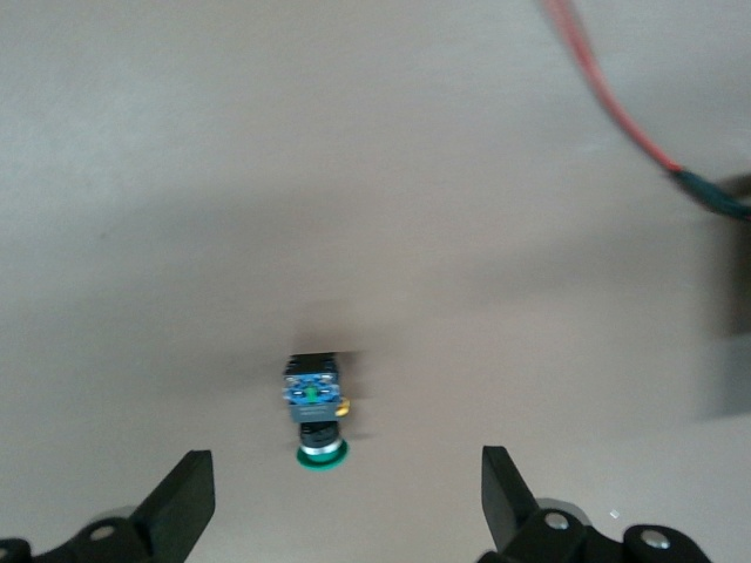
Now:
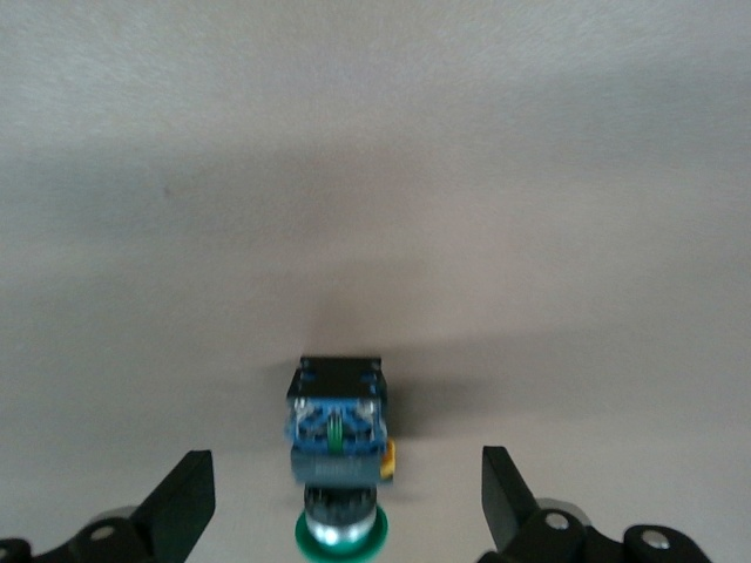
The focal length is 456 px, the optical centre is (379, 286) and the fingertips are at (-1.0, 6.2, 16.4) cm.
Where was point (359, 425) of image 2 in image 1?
[324, 387]
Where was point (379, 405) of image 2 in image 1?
[335, 375]
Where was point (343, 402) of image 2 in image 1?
[314, 375]
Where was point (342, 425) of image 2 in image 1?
[315, 387]
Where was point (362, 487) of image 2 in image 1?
[330, 420]
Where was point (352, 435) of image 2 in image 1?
[321, 392]
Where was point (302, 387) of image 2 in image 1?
[291, 370]
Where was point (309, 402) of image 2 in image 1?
[295, 377]
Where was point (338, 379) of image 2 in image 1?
[311, 364]
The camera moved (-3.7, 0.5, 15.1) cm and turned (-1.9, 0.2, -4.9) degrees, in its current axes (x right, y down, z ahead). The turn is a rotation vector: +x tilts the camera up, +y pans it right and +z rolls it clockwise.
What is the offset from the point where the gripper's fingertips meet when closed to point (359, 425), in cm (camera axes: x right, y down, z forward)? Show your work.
Match in image 1: (324, 387)
Lens distortion: small
With the camera's turn undone = (324, 387) rotated by (1.9, -0.2, 4.9) degrees = (315, 366)
Parallax in y = 366 - 425 = -59 px
Pixels from centre = 366 - 286 = 80 px
Depth = (focal length * move down - pixels from centre * move ahead) / parallax = (456 * 0.5 - 80 * 15.1) / (-59) = (228 - 1208) / (-59) = -980 / (-59) = 16.6 cm
Right of the camera = (x - centre x) * depth / focal length = (359 - 379) * 16.6 / 456 = -0.7 cm
Down from the camera = (y - centre y) * depth / focal length = (425 - 286) * 16.6 / 456 = 5.1 cm
Offset = (right, down, depth) - fingertips = (-0.7, 5.1, 16.6) - (-1.0, 6.2, 16.4) = (0.3, -1.1, 0.2) cm
Between the fingers? maybe
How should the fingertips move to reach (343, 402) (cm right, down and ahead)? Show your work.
Match in image 1: (314, 375)
Lens distortion: small
With the camera's turn undone = (314, 375) rotated by (1.9, -0.2, 4.9) degrees = (306, 354)
Parallax in y = 354 - 402 = -48 px
Pixels from centre = 354 - 286 = 68 px
Depth = (focal length * move down - pixels from centre * move ahead) / parallax = (456 * 0.5 - 68 * 15.1) / (-48) = (228 - 1026.8) / (-48) = -798.8 / (-48) = 16.6 cm
Right of the camera = (x - centre x) * depth / focal length = (343 - 379) * 16.6 / 456 = -1.3 cm
Down from the camera = (y - centre y) * depth / focal length = (402 - 286) * 16.6 / 456 = 4.2 cm
Offset = (right, down, depth) - fingertips = (-1.3, 4.2, 16.6) - (-1.0, 6.2, 16.4) = (-0.3, -2.0, 0.2) cm
Between the fingers? no
